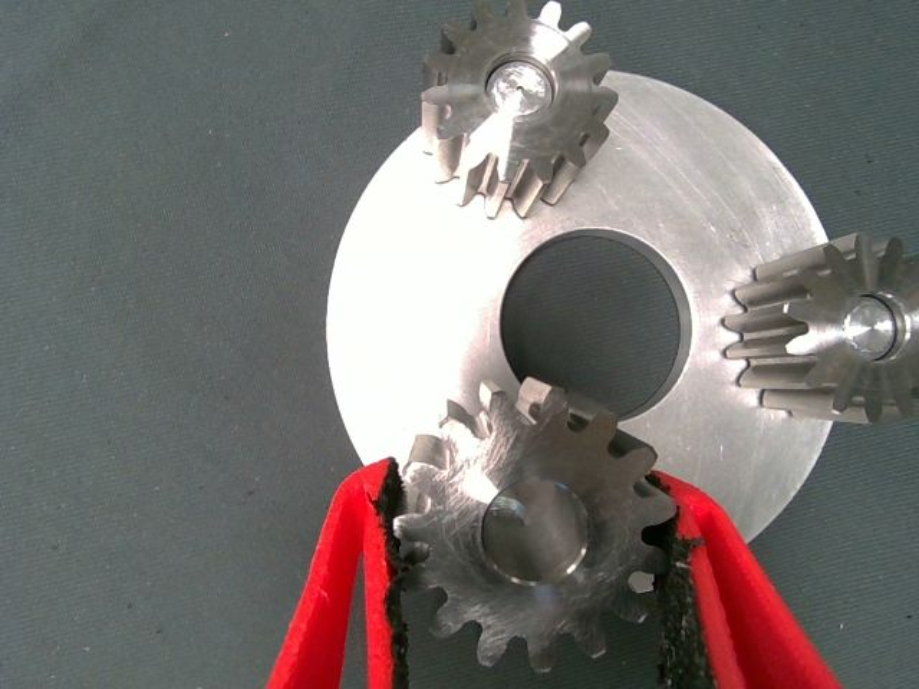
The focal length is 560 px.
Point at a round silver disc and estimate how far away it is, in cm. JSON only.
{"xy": [684, 187], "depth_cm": 14.4}
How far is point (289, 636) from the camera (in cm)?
6.3
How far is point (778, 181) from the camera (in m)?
0.145
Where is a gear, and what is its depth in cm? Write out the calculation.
Pixel: (514, 101)
Edges: (422, 108), (612, 108)
Span in the image = 612 - 422 = 190 px
Physical span ≈ 4.0 cm
Distance from the camera = focal length · physical span / span in the image = 560 · 4.0 / 190 = 11.8 cm
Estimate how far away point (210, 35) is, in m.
0.141
